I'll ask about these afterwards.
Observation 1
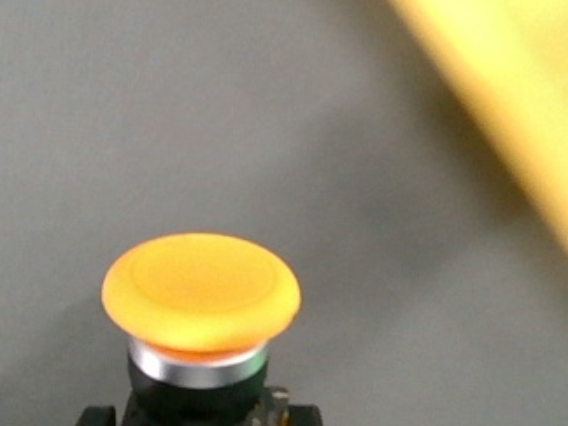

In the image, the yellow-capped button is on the left.
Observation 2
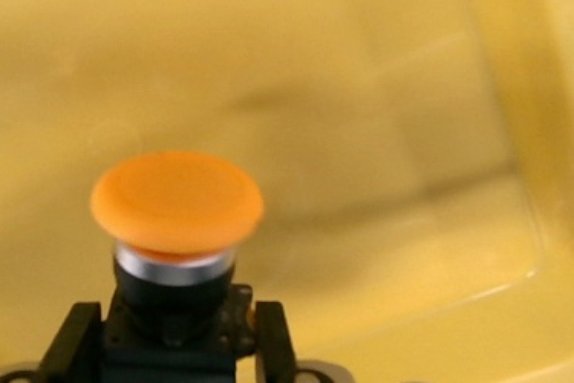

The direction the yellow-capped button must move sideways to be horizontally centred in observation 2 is right.
